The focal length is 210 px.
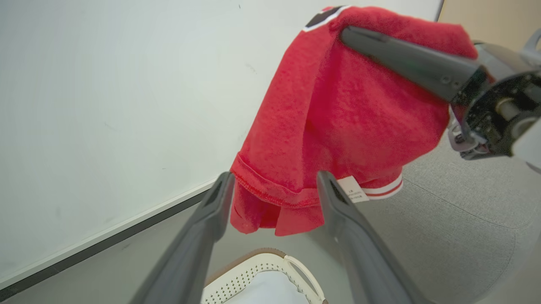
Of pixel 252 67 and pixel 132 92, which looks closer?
pixel 132 92

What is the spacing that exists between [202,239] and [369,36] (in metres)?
0.150

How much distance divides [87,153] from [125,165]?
9.4cm

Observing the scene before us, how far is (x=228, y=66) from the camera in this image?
626mm

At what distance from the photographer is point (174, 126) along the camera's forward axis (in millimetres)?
609

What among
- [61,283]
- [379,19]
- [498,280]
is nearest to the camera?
[379,19]

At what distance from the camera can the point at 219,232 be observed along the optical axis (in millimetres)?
83

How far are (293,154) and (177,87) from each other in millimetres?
544

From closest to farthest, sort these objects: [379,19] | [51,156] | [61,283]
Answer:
[379,19]
[51,156]
[61,283]

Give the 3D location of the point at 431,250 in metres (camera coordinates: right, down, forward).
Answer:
(0.301, 0.168, 0.377)

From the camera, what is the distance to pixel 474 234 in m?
0.331

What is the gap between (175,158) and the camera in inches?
25.99

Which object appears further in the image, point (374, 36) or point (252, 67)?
point (252, 67)

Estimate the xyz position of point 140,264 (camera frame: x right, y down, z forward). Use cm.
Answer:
(-39.6, 31.2, 60.5)

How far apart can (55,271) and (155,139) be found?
1.643 ft

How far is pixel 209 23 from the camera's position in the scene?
0.537 metres

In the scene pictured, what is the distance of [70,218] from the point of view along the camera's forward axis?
1.799 feet

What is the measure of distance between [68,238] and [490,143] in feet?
2.884

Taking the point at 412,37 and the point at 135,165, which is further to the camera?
the point at 135,165

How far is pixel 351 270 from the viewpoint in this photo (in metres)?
0.068

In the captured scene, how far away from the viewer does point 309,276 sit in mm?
411

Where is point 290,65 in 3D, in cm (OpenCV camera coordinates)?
(1.2, -6.2, 13.3)

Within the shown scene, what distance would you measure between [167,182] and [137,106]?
0.265 m
